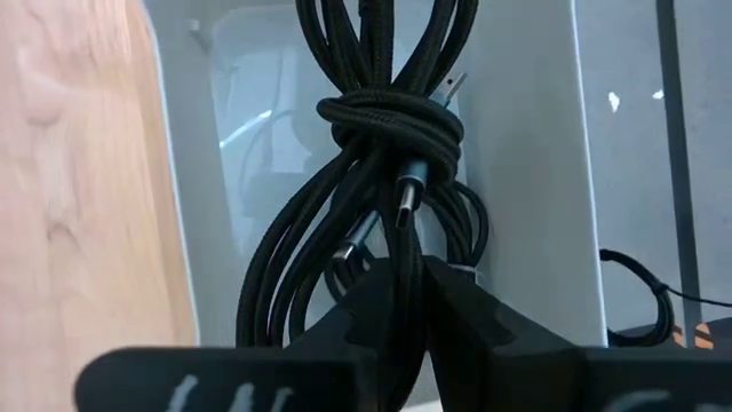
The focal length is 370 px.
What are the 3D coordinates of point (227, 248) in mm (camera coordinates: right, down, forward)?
(-67, 19, 176)

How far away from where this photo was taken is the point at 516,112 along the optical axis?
14.5cm

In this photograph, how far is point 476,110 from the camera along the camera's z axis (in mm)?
176

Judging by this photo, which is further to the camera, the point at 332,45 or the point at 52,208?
the point at 52,208

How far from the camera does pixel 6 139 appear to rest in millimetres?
160

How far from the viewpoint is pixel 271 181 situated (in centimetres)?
17.8

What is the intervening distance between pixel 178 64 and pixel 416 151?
13.8 centimetres

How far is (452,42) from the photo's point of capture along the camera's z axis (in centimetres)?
10.0

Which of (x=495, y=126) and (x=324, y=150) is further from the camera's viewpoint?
(x=324, y=150)

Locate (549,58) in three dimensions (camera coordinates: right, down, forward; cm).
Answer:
(6.1, -5.0, 12.3)

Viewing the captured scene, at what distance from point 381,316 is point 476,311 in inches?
0.71

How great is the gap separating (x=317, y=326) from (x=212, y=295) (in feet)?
0.423

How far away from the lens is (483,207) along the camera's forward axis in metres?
0.176

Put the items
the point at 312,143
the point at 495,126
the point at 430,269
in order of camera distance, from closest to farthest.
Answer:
the point at 430,269
the point at 495,126
the point at 312,143

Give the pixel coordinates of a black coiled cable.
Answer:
(395,137)

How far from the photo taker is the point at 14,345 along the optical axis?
0.161 meters

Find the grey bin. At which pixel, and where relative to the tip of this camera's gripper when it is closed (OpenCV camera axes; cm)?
(219, 172), offset (-8.1, -3.6, 6.5)

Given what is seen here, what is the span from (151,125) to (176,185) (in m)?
0.030

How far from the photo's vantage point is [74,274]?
0.165 m
